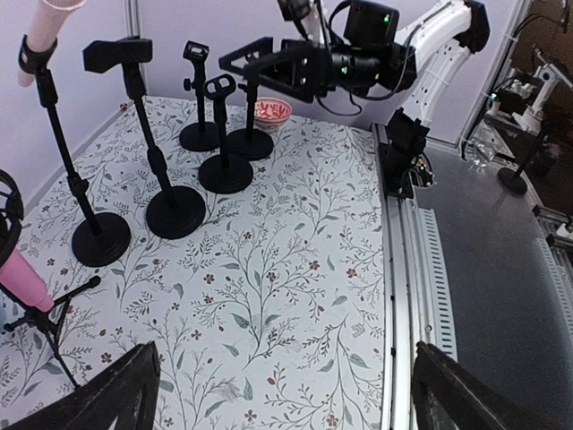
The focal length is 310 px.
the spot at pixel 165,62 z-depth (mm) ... 809
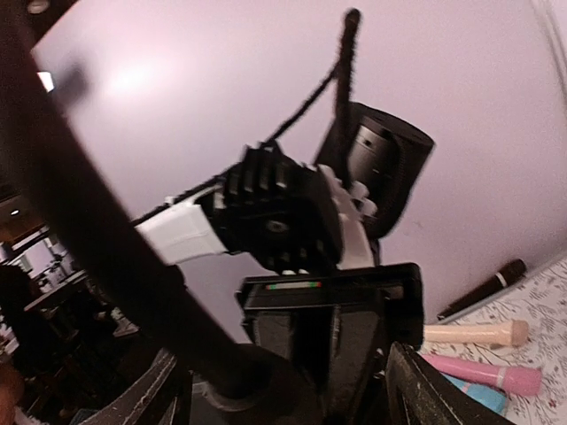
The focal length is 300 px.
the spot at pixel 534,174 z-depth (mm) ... 483
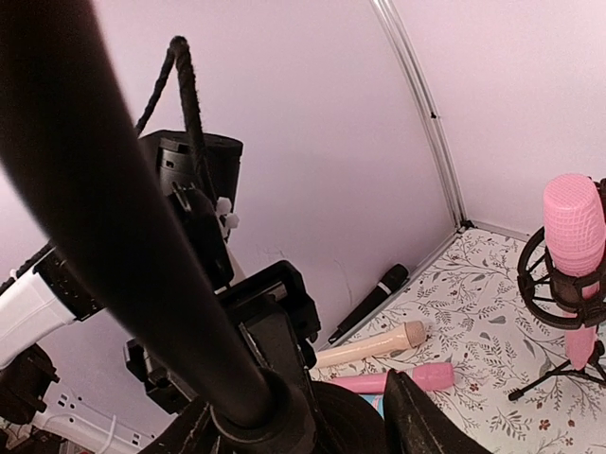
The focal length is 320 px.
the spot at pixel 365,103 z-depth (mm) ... 606
